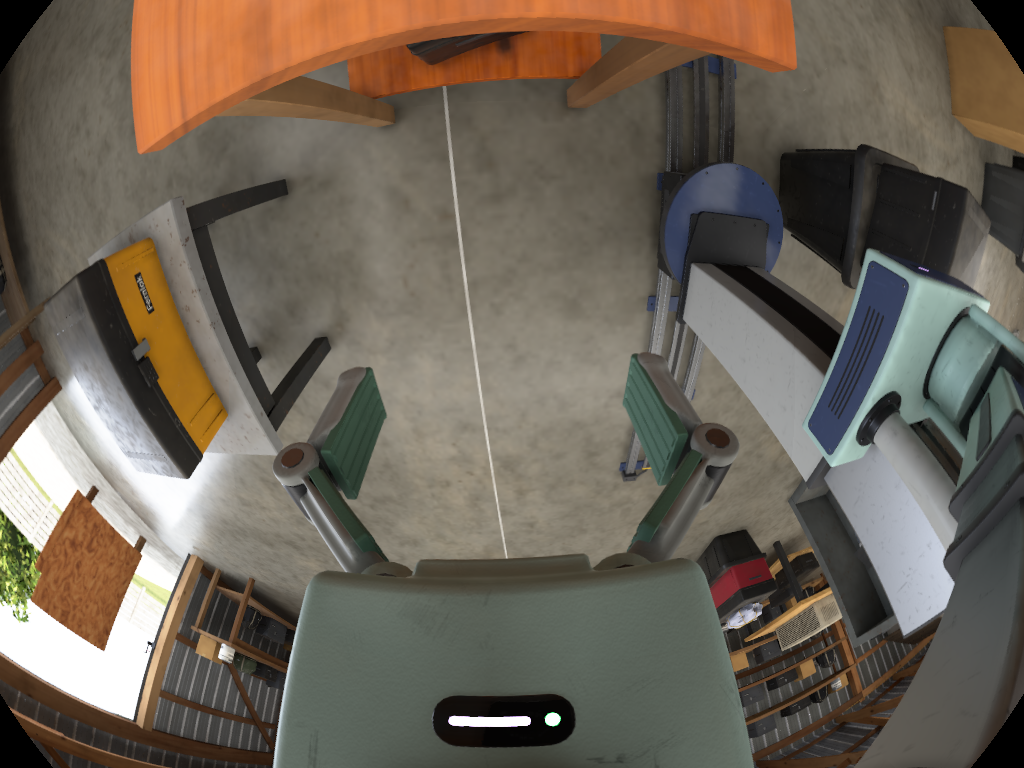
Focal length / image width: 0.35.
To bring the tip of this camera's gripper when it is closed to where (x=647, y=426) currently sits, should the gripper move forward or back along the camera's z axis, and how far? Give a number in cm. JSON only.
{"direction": "back", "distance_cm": 2.0}

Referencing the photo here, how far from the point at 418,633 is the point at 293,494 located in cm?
6.7

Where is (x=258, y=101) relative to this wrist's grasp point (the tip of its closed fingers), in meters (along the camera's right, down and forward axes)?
(-0.336, -0.379, 0.154)

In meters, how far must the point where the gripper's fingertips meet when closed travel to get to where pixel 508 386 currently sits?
1.315

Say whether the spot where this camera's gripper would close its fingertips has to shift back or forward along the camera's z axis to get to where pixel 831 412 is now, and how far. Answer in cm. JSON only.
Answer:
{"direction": "forward", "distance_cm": 21.4}

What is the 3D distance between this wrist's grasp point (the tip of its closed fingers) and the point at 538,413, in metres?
1.413

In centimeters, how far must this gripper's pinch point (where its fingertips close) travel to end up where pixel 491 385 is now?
131.2

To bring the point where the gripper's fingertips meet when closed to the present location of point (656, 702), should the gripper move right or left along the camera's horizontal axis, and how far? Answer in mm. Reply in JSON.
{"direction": "right", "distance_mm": 24}

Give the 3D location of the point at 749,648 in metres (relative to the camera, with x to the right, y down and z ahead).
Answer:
(3.417, 3.805, 3.389)

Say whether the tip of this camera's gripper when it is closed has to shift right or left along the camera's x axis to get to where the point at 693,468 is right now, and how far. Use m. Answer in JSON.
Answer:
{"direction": "right", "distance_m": 0.051}

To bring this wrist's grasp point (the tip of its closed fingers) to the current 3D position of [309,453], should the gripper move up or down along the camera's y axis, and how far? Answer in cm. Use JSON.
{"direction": "down", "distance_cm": 2.0}

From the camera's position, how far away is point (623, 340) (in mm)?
1334

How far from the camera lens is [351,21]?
6.43 inches

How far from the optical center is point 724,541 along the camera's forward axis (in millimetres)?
2291

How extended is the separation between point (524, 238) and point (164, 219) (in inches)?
40.58

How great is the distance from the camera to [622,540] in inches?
88.63

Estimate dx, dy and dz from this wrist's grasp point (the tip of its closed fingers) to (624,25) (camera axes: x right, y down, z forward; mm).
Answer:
(96, -295, 44)

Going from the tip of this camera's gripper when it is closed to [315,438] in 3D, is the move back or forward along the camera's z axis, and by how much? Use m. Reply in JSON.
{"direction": "back", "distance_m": 0.039}

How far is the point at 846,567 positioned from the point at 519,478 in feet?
8.243

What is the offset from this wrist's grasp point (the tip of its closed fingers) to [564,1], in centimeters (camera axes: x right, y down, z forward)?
(4.5, -29.8, 2.8)
